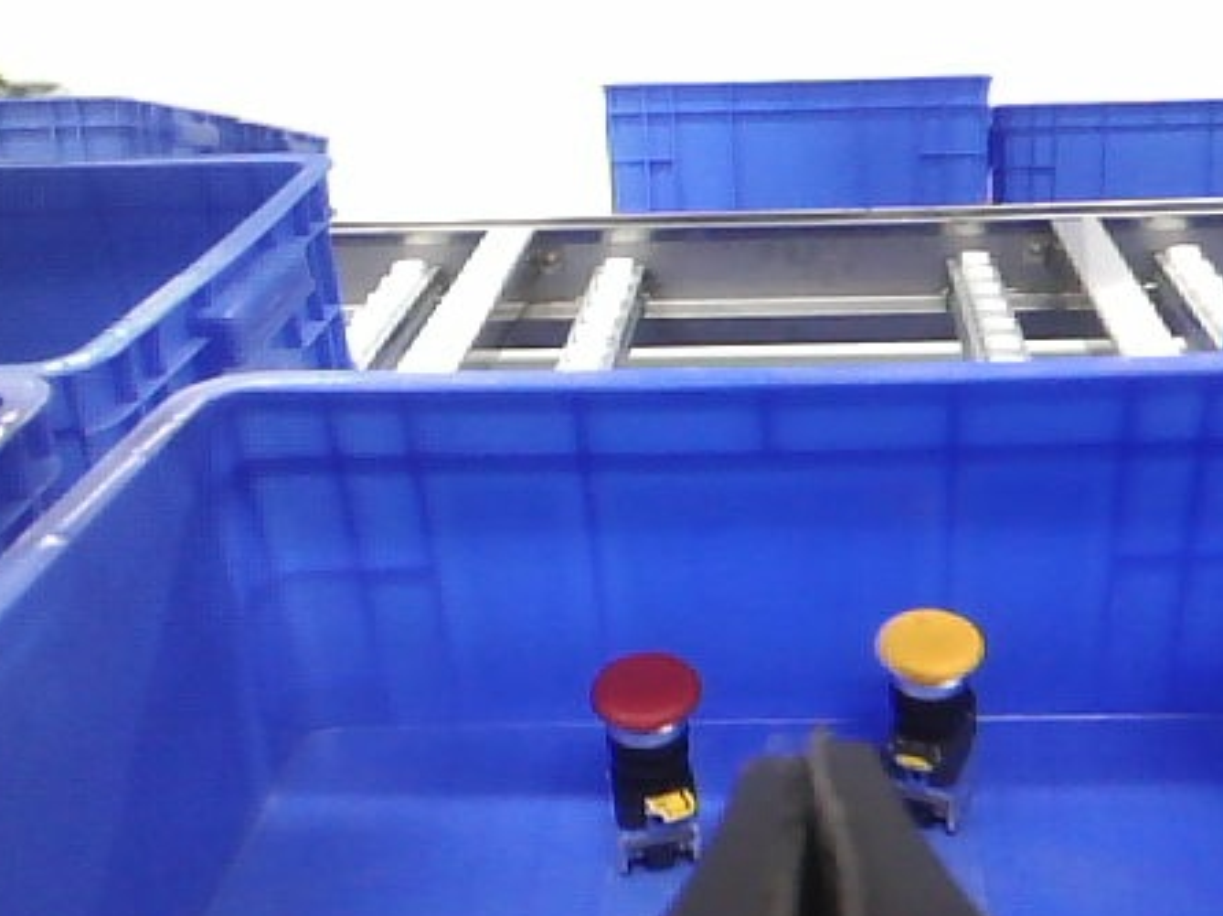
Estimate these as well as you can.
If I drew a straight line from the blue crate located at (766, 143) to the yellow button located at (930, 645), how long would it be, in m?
About 1.066 metres apart.

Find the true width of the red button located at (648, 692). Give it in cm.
About 3.7 centimetres across.

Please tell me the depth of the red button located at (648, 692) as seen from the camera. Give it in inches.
18.2 inches from the camera.

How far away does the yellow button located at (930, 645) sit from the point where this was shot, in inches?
Its depth is about 18.7 inches.

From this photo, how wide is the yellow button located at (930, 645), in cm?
3.7 centimetres wide.

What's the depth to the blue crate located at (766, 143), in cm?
Around 144.7 centimetres.

